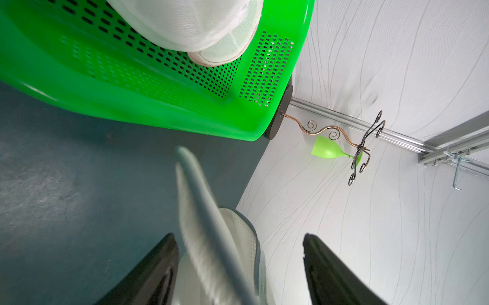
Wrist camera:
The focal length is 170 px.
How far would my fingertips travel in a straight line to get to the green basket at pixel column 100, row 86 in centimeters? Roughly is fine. 12 centimeters
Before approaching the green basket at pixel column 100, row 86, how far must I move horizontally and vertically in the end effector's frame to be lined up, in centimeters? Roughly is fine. left: 8 centimeters, up: 7 centimeters
